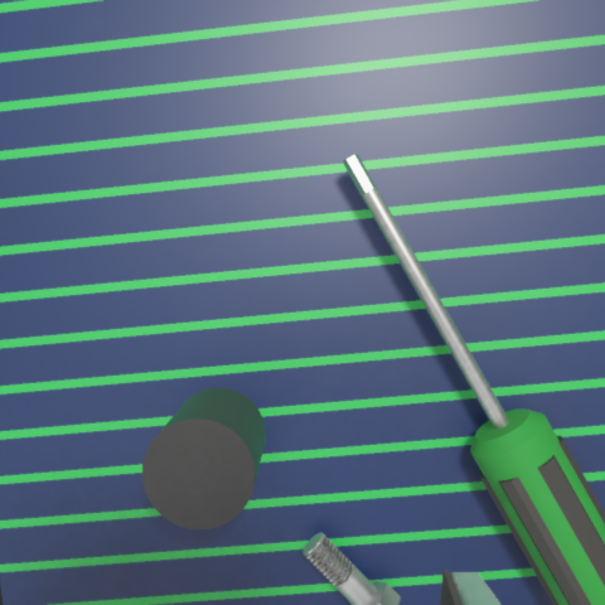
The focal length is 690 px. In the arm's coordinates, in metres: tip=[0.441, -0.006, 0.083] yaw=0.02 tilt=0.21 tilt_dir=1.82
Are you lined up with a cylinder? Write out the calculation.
Cylinder: pixel (206, 459)
Where the gripper would land: (247, 494)
Offset right in the image ≈ -0.010 m
Offset up in the image ≈ 0.008 m
Image right, in the arm's axes = (cos(yaw), sin(yaw)) = (cos(0.02), sin(0.02)) = (1.000, 0.020)
Image up, in the arm's axes = (-sin(yaw), cos(yaw)) = (-0.020, 1.000)
Move = offset right × image right + offset up × image up = -0.010 × (1.000, 0.020) + 0.008 × (-0.020, 1.000) = (-0.010, 0.008) m
New position = tip + move = (0.441, -0.006) + (-0.010, 0.008) = (0.431, 0.002) m
Distance to move = √((-0.010)² + 0.008²) = 0.013 m
Lined up (within 0.02 m)? 0.013 < 0.02, so yes
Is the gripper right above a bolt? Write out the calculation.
Bolt: pixel (347, 575)
Where the gripper would land: (247, 494)
Offset right in the image ≈ 0.024 m
Offset up in the image ≈ -0.031 m
Image right, in the arm's axes = (cos(yaw), sin(yaw)) = (cos(0.02), sin(0.02)) = (1.000, 0.020)
Image up, in the arm's axes = (-sin(yaw), cos(yaw)) = (-0.020, 1.000)
Move = offset right × image right + offset up × image up = 0.024 × (1.000, 0.020) + (-0.031) × (-0.020, 1.000) = (0.025, -0.031) m
New position = tip + move = (0.441, -0.006) + (0.025, -0.031) = (0.466, -0.037) m
Distance to move = √(0.025² + (-0.031)²) = 0.040 m
Lined up (within 0.02 m)? 0.040 ≥ 0.02, so no
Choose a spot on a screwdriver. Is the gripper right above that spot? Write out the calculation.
Screwdriver: pixel (526, 463)
Where the gripper would land: (247, 494)
Offset right in the image ≈ 0.067 m
Offset up in the image ≈ 0.005 m
Image right, in the arm's axes = (cos(yaw), sin(yaw)) = (cos(0.02), sin(0.02)) = (1.000, 0.020)
Image up, in the arm's axes = (-sin(yaw), cos(yaw)) = (-0.020, 1.000)
Move = offset right × image right + offset up × image up = 0.067 × (1.000, 0.020) + 0.005 × (-0.020, 1.000) = (0.067, 0.006) m
New position = tip + move = (0.441, -0.006) + (0.067, 0.006) = (0.508, 0.000) m
Distance to move = √(0.067² + 0.006²) = 0.067 m
Lined up (within 0.02 m)? 0.067 ≥ 0.02, so no
